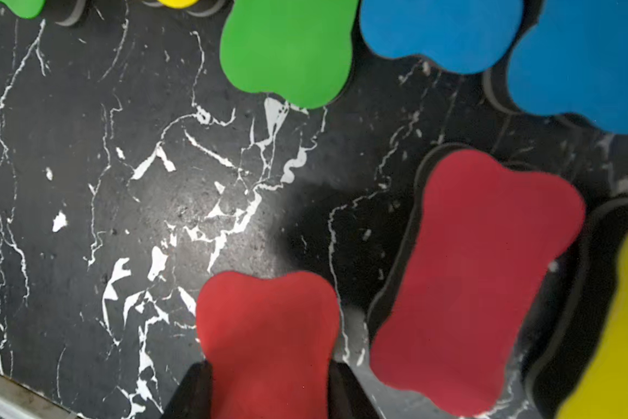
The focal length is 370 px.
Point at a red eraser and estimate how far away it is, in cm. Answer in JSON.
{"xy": [266, 323], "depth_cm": 8.9}
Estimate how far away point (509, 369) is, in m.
0.124
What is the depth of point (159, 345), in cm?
15.9
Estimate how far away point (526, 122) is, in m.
0.112
